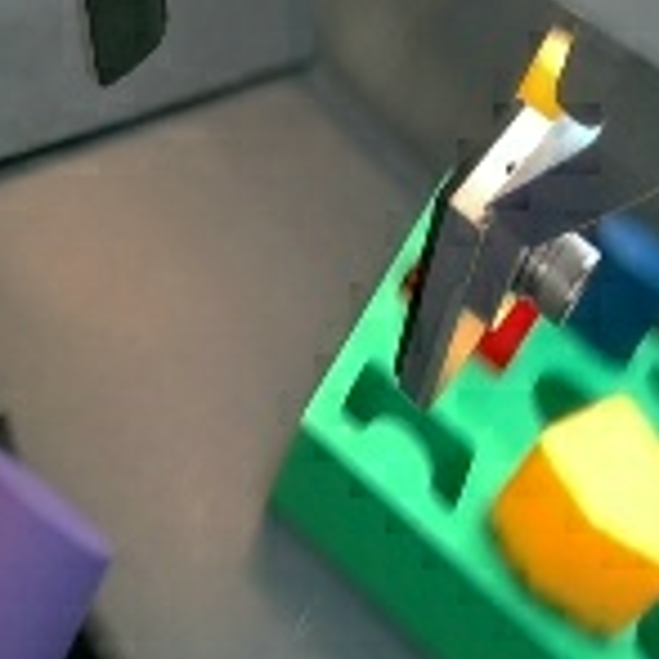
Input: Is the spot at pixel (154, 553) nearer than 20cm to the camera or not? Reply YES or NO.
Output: NO.
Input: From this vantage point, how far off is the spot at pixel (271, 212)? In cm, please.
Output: ~48.2cm.
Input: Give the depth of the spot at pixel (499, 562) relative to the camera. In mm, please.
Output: ~324mm.
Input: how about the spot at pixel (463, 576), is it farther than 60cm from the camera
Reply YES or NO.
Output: NO.
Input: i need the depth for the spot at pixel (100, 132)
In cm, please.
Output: ~45.5cm.
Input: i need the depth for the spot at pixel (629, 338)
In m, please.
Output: ~0.436m.
